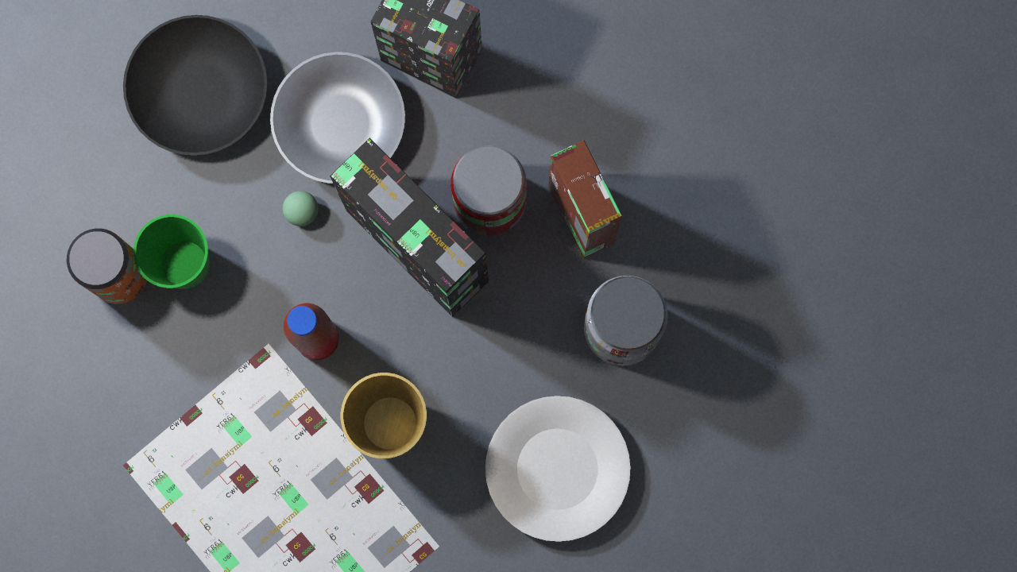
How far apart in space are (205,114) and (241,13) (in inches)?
4.95

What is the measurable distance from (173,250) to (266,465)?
0.868ft

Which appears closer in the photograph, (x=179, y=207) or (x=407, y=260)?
(x=407, y=260)

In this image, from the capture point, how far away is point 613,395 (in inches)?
86.15

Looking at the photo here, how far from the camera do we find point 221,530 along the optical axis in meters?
2.168

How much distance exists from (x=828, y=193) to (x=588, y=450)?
39.9 centimetres

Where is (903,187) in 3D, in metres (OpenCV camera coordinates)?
(0.448, -0.112, 2.221)

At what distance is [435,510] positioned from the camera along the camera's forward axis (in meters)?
2.171

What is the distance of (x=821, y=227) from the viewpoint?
2.215 meters

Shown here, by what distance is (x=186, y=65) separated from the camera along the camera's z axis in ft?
7.356

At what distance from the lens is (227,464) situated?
2179 mm

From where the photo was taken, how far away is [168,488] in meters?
2.175

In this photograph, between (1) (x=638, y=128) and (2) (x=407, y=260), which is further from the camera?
(1) (x=638, y=128)

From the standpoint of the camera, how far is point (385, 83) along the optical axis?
2216 millimetres

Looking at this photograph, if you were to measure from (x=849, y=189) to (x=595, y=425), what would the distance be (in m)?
0.396

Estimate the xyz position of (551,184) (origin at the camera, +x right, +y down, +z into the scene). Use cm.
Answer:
(4.7, -11.3, 218.2)
